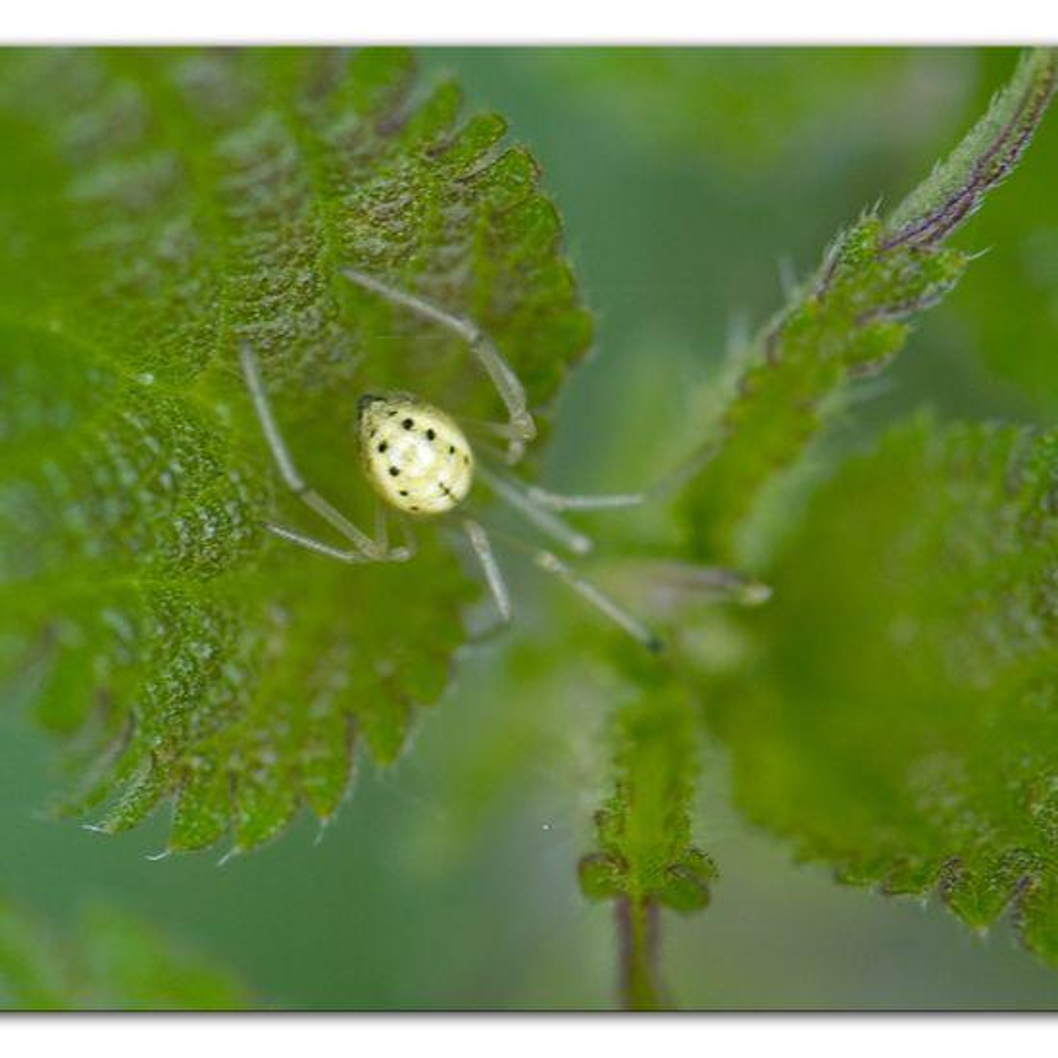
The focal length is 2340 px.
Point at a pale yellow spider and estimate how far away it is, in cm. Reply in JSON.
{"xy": [443, 470], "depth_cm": 7.3}
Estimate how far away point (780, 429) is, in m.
0.075
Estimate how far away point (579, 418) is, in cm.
9.3
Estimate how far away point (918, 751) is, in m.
0.078
